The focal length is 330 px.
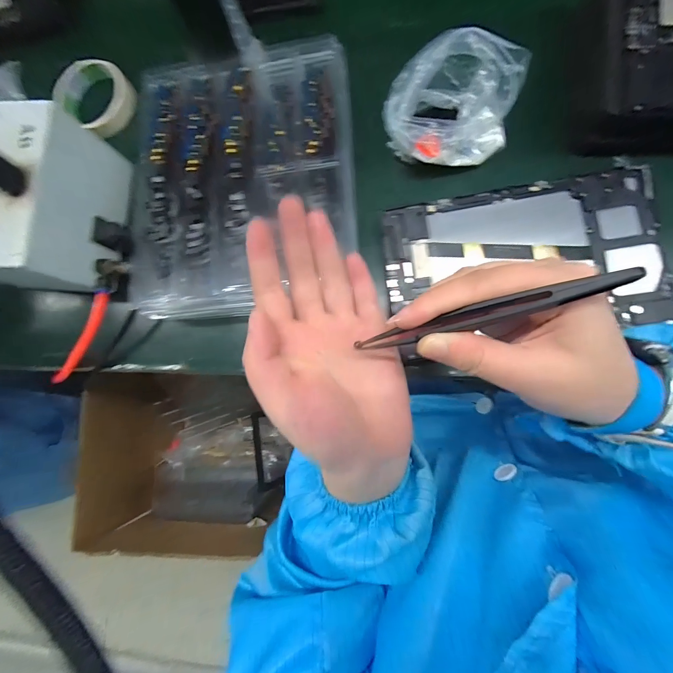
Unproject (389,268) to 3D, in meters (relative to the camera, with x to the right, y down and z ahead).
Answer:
(0.051, -0.066, 0.322)

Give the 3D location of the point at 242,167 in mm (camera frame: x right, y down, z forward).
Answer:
(-97, -173, 341)

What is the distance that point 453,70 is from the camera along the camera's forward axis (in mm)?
321

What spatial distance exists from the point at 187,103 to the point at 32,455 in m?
0.599

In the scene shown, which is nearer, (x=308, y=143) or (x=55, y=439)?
(x=308, y=143)

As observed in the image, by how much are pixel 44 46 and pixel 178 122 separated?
0.293 meters

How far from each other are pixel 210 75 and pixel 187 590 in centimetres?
63.6

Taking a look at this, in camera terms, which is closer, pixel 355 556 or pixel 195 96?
pixel 355 556

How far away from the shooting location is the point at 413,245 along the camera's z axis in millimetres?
322

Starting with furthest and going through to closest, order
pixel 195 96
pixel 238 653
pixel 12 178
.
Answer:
1. pixel 195 96
2. pixel 12 178
3. pixel 238 653

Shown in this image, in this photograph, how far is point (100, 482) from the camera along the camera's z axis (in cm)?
60.4

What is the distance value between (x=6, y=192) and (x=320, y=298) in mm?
320

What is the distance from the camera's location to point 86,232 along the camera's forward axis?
0.350 m

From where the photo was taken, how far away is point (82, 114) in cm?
42.4

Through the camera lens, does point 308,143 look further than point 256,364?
Yes

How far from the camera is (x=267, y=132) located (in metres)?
0.348

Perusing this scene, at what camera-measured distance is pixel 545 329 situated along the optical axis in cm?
14.3

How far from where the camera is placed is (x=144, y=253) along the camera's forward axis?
0.344 meters

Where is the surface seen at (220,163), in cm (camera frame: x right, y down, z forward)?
(-12.0, -18.0, 34.4)

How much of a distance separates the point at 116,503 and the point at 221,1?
2.558ft

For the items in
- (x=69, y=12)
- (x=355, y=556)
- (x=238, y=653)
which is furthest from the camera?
(x=69, y=12)

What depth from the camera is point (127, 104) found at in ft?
1.335

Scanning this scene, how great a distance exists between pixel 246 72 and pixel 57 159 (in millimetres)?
206
